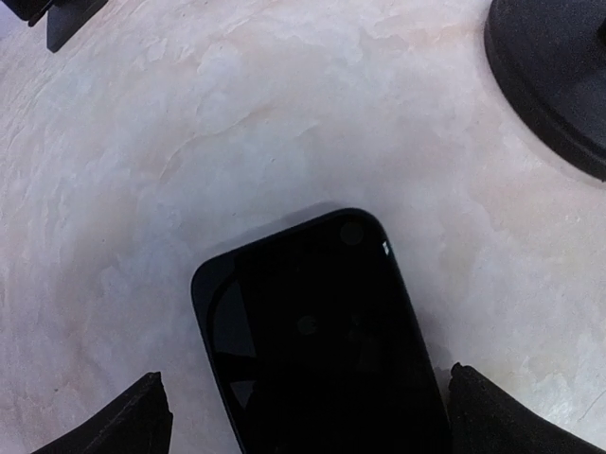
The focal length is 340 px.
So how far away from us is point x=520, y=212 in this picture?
10.1 cm
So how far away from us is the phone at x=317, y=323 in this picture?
10.3 cm
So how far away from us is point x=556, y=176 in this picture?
9.9 cm
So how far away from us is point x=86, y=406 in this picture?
12.9 cm
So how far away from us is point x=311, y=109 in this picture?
12.9 cm
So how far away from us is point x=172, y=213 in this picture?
13.5 cm
